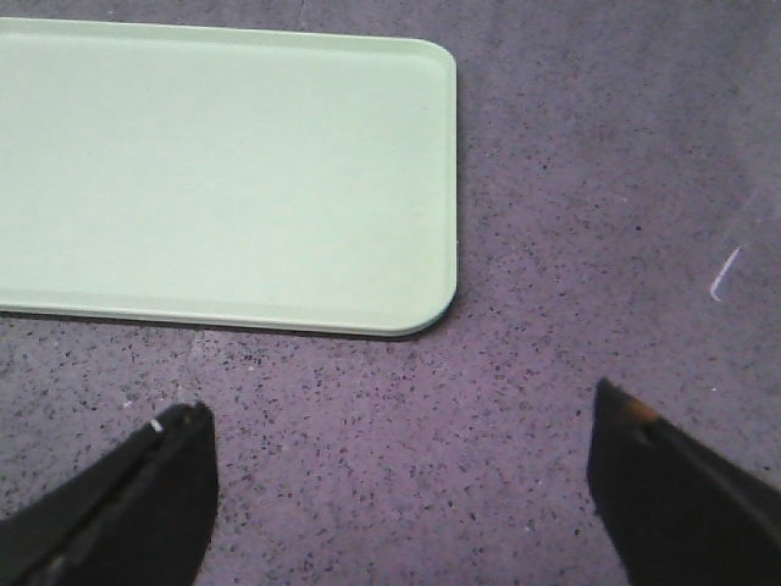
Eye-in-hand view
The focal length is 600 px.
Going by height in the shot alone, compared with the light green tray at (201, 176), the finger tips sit lower.
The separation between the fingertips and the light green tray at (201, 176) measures 29.6 cm.
